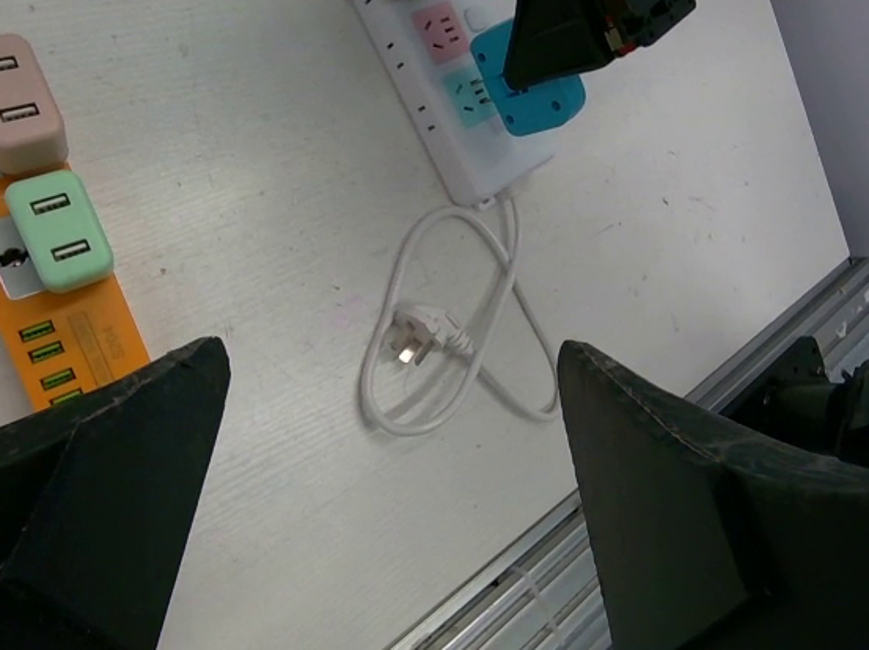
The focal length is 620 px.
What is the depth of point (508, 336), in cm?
41.8
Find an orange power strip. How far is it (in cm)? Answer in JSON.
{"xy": [73, 343], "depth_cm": 26.0}
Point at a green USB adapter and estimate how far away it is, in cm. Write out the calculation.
Position in the image: (52, 209)
Opposite edges: (37, 176), (84, 285)
Size in pixels = sqrt((84 - 37)^2 + (285 - 176)^2) = 119 px
Actual size ≈ 4.2 cm
Depth = focal length * actual size / size in pixels = 620 * 4.2 / 119 = 21.9 cm
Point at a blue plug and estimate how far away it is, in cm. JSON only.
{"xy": [547, 105], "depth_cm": 34.9}
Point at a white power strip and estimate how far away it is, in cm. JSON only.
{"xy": [478, 160], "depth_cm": 38.2}
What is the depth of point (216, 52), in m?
0.335
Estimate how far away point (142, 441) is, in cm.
10.6
